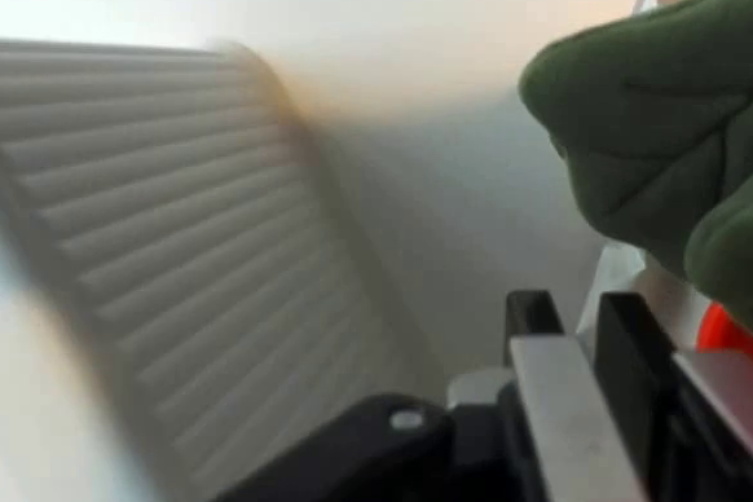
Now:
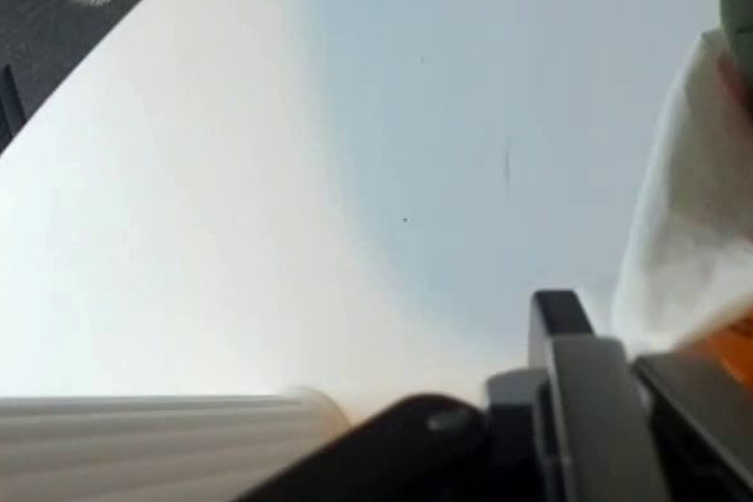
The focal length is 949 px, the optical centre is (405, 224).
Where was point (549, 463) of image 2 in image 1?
on the gripper
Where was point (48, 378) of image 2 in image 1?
out of view
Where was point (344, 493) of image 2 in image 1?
on the gripper
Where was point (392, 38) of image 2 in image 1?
out of view
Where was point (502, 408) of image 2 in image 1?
on the gripper
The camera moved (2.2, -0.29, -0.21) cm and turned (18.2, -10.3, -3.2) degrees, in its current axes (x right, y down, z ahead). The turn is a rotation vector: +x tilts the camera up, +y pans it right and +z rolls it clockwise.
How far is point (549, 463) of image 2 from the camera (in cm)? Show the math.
In image 1: it moves with the camera, so can't triangulate
Estimated depth ≈ 10.7 cm
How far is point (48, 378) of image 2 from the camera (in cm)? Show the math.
In image 1: out of view, so can't triangulate
Estimated depth ≈ 35.0 cm
